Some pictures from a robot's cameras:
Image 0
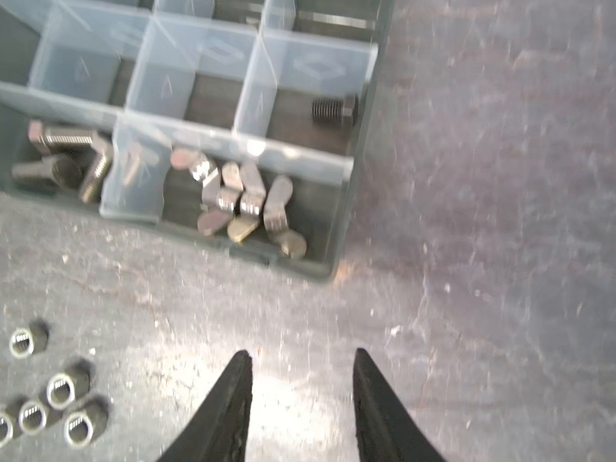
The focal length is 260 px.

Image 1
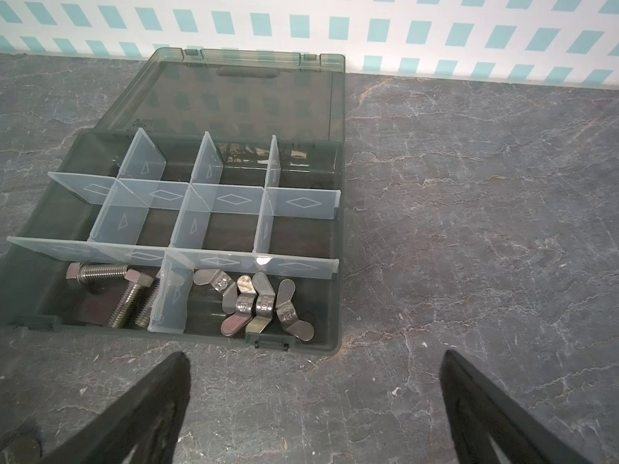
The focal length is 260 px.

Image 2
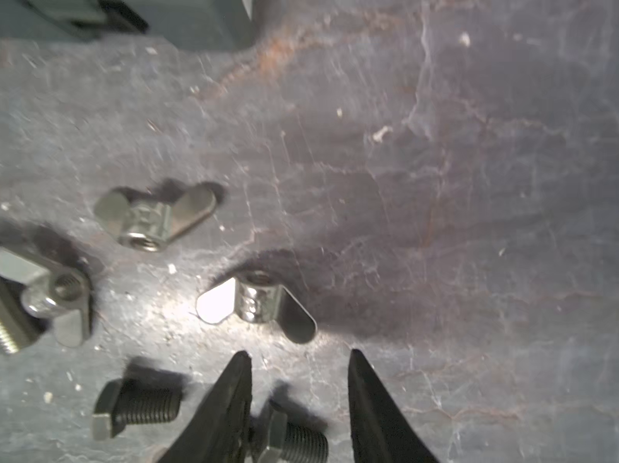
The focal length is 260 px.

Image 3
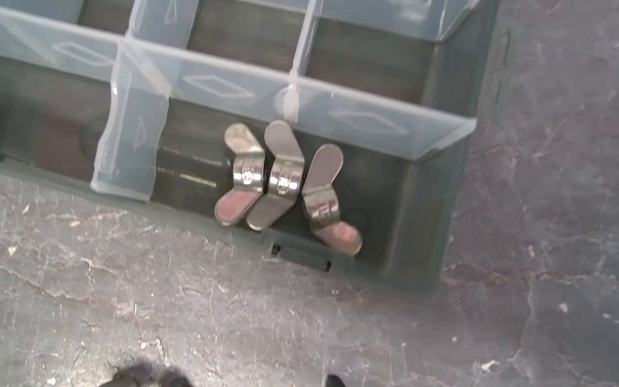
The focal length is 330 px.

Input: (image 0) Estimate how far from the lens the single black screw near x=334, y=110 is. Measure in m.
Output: 0.198 m.
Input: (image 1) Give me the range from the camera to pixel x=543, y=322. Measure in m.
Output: 0.248 m.
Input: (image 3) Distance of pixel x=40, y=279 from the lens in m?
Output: 0.170 m.
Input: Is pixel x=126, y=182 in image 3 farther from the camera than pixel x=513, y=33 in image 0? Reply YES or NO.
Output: NO.
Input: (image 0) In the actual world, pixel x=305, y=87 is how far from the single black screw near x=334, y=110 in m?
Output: 0.029 m.
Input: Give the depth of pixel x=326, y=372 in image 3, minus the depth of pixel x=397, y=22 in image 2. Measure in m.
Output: 0.070 m.
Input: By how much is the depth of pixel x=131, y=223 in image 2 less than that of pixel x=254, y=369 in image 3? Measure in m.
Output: 0.070 m.
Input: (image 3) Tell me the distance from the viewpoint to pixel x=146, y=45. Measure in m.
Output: 0.133 m.
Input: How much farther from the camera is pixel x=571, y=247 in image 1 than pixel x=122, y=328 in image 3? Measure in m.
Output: 0.107 m.
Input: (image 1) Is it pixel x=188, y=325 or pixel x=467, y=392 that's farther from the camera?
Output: Pixel x=188, y=325.
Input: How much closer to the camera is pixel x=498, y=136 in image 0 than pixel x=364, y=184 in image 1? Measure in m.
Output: 0.119 m.
